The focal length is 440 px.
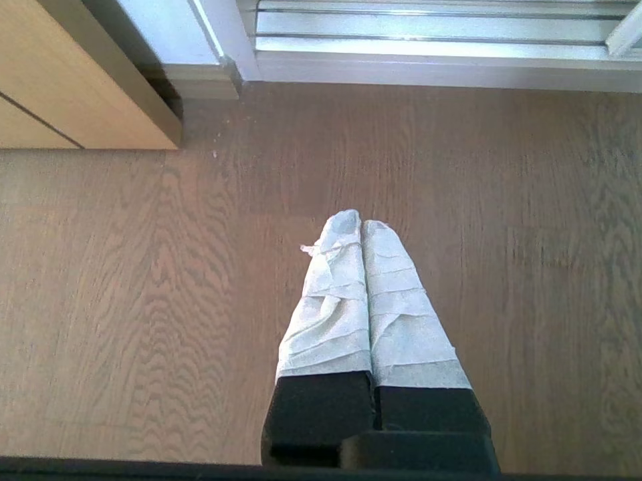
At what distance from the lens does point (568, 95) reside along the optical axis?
664mm

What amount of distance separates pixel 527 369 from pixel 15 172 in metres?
0.826

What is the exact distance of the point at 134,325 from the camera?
2.052ft

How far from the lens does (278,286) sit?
2.058 feet

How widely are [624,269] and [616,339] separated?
0.101m

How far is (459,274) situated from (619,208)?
0.838 ft

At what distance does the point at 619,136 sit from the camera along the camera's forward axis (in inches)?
25.57

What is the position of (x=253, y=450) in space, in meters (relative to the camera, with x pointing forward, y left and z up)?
(0.586, 0.093, -0.289)

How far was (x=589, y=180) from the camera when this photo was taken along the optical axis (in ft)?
2.098

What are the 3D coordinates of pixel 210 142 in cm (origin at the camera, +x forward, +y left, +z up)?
(67.3, 17.1, 15.3)

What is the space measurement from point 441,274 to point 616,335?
0.831 ft

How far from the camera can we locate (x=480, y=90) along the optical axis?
2.202ft

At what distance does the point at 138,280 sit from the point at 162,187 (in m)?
0.146

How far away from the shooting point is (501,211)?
0.636 meters

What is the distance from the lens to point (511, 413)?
1.917 ft

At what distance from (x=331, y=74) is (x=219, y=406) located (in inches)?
20.37

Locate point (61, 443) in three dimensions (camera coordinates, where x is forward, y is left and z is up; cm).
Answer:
(60.1, 36.8, -29.0)

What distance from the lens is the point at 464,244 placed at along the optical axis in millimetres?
629
